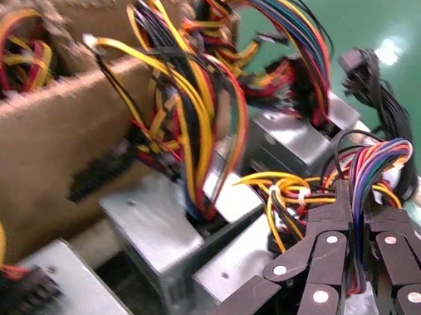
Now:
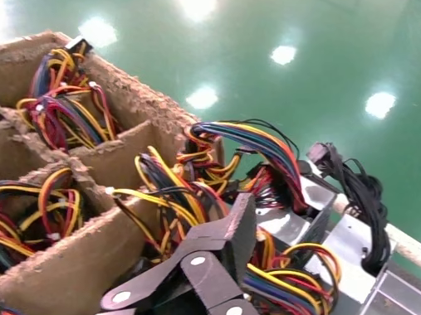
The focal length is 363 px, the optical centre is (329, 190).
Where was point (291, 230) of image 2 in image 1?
[307, 144]
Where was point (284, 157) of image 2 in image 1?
[317, 48]
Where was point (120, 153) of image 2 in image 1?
[109, 14]
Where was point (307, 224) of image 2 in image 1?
[327, 141]
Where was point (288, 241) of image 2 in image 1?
[301, 157]
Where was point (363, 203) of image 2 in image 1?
[393, 129]
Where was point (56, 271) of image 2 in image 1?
[11, 134]
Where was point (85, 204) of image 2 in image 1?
[57, 66]
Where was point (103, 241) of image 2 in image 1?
[77, 112]
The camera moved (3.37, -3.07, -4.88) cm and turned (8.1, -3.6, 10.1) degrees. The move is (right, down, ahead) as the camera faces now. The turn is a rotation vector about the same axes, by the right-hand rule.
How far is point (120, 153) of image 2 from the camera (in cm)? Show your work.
In image 1: (109, 14)
Lens distortion: small
Corrected for the turn = (109, 14) rotated by (-8.1, 3.6, -10.1) degrees = (128, 114)
Disparity in y = 114 − 153 = -39 px
Pixels from centre = 114 − 190 = -76 px
Depth = (focal length × move down − pixels from centre × move ahead) / disparity = (363 × (-3.07) − (-76) × (-4.88)) / (-39) = (-1114.41 − 370.88) / (-39) = -1485.29 / (-39) = 38.1 cm
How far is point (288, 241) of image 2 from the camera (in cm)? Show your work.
In image 1: (301, 157)
Lens distortion: small
Corrected for the turn = (301, 157) rotated by (-8.1, 3.6, -10.1) degrees = (323, 212)
Disparity in x = 323 − 288 = 35 px
Pixels from centre = 323 − 329 = -6 px
Depth = (focal length × move right − pixels from centre × move ahead) / disparity = (363 × 3.37 − (-6) × (-4.88)) / 35 = (1223.31 − 29.28) / 35 = 1194.03 / 35 = 34.1 cm
